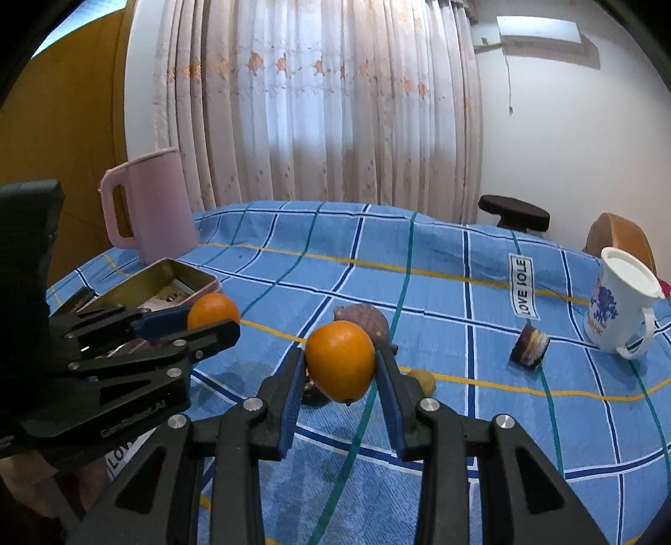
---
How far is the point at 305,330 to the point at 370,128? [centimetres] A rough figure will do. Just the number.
136

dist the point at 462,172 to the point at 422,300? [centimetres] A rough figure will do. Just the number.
209

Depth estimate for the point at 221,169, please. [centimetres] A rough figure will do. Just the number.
93

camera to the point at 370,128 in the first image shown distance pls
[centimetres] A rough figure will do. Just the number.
122

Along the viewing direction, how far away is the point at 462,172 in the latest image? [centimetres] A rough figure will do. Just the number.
184

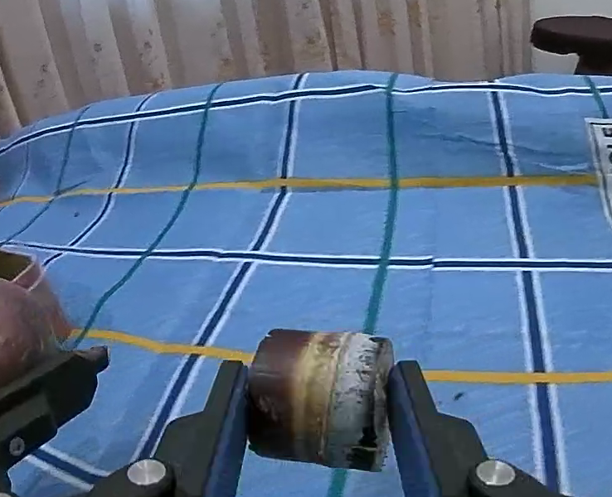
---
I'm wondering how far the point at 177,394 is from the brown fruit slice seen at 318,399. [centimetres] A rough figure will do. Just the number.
13

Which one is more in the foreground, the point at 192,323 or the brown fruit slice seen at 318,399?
brown fruit slice seen at 318,399

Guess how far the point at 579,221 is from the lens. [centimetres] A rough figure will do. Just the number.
27

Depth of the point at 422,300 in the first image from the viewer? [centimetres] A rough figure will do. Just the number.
28

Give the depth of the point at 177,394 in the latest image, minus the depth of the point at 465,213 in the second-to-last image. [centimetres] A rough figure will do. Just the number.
-186

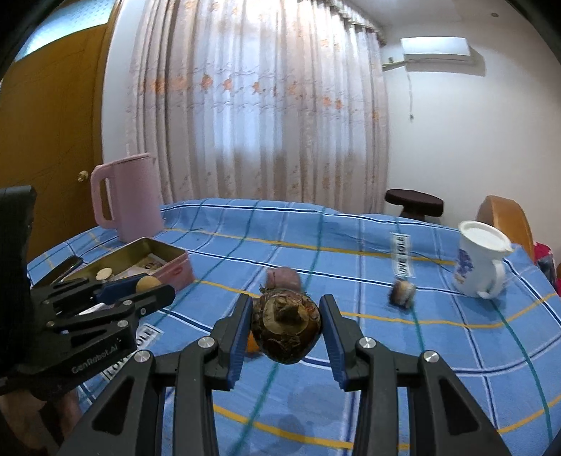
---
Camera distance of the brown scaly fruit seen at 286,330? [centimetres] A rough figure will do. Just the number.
10

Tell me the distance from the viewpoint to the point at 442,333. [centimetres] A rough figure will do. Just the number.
19

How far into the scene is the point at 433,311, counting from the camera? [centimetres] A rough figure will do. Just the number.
23

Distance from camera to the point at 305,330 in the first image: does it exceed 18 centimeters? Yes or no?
Yes

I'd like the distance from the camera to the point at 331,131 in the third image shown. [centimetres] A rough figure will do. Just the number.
166

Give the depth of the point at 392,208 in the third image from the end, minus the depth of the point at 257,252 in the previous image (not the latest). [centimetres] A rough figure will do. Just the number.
7

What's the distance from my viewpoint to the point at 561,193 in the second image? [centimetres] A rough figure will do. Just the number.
29

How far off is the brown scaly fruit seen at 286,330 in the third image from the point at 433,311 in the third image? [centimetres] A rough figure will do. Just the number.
25

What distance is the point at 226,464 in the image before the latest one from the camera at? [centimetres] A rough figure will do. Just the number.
9

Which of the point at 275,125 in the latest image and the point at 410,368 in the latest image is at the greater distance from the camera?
point at 275,125 in the latest image

